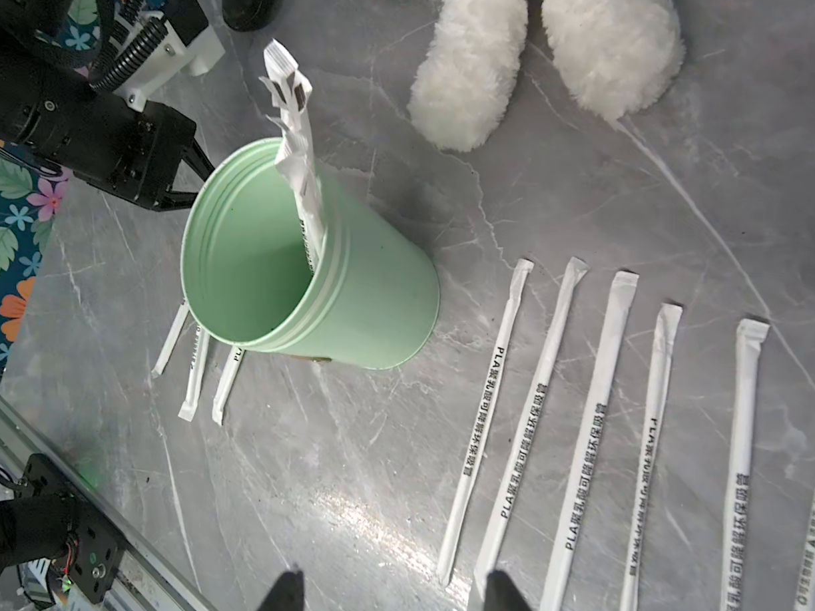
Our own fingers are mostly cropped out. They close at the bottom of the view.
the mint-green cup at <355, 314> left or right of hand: Left
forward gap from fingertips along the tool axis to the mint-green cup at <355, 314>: 17 centimetres
